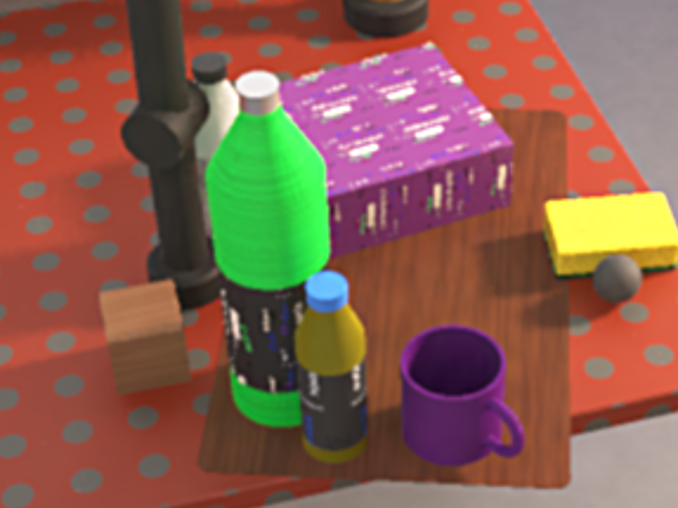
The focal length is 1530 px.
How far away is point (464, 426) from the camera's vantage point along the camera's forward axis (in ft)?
3.905

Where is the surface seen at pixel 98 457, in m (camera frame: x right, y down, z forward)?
(-0.196, 0.165, 1.244)

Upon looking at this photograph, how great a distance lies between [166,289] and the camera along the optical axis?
1298mm

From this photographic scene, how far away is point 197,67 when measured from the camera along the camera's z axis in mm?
1301

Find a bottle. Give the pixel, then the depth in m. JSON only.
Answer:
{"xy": [265, 246], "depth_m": 1.129}

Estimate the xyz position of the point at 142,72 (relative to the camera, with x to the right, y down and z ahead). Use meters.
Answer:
(-0.154, -0.143, 1.218)

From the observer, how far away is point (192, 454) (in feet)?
4.075

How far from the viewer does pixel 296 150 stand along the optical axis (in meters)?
1.108

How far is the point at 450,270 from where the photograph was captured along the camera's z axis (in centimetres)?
139.5

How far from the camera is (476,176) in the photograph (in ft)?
4.652

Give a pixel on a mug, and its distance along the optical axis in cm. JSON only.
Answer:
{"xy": [457, 419], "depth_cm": 118.4}

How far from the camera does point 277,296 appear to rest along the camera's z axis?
3.813 ft
